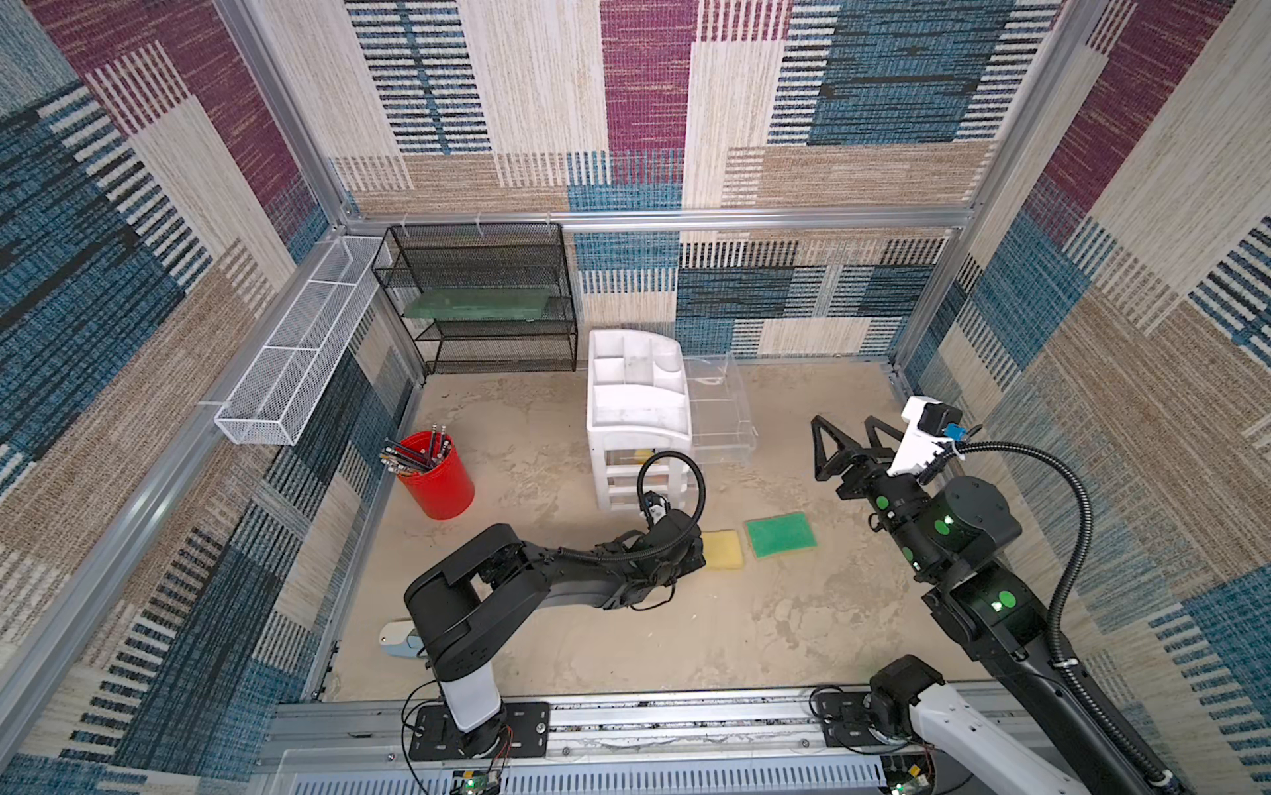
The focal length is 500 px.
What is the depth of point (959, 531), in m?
0.466
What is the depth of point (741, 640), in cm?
83.5
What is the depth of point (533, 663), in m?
0.812
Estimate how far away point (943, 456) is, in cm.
53.4
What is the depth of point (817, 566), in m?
0.906
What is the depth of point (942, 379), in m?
1.109
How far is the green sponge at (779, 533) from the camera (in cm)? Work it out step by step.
Edge pixels: (748, 540), (810, 526)
True span ≈ 12.4 cm
Span in the image = √((810 − 748)² + (540 − 526)²) = 64 px
Depth = focal length × true span / span in the image = 500 × 12.4 / 64 = 96.9 cm
